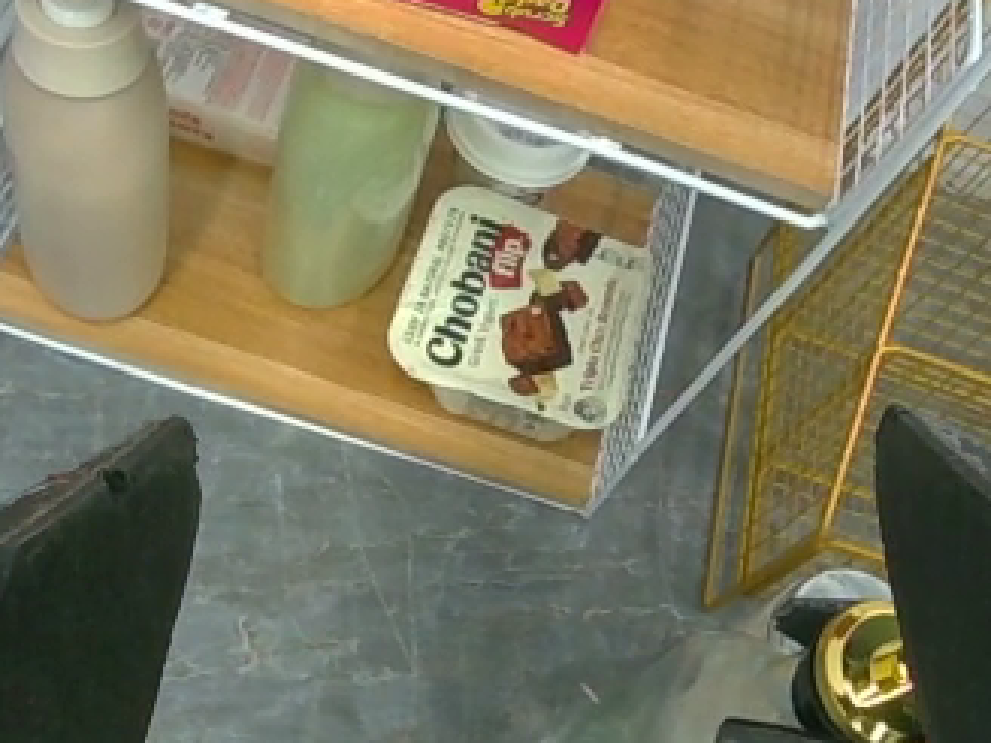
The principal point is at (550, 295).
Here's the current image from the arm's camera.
Q1. In the camera frame (x right, y down, z forward), what are the coordinates of the bottle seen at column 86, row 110 if the origin is placed at the point where the gripper's fingertips meet? Use cm.
A1. -16.5, -8.6, 27.6

